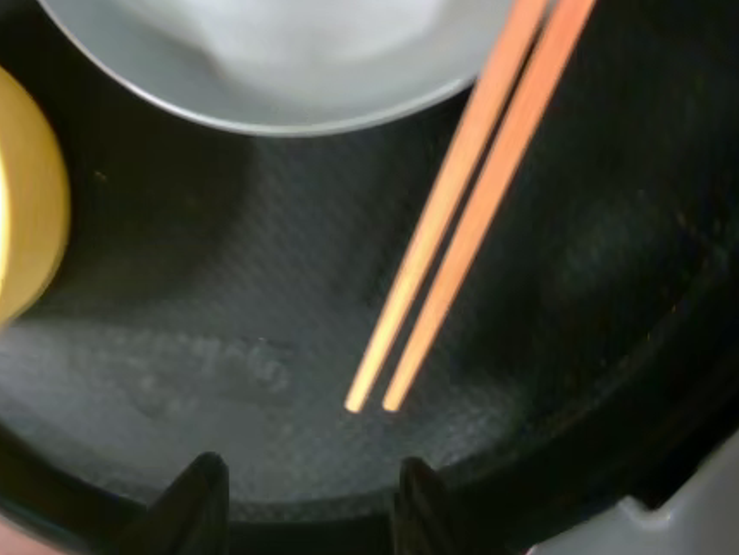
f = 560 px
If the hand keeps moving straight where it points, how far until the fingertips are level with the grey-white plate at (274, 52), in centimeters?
11.0 cm.
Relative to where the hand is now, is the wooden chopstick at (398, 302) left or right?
Right for the wooden chopstick at (398, 302).
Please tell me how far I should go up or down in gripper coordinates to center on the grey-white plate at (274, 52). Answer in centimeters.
The TCP, moving up or down in the end effector's frame to center on the grey-white plate at (274, 52), needs to go 6.3 cm up.
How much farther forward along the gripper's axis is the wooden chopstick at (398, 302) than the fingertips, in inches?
That'd be 3.3 in.
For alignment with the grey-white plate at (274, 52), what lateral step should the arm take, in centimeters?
1.0 cm left to line up with the grey-white plate at (274, 52).
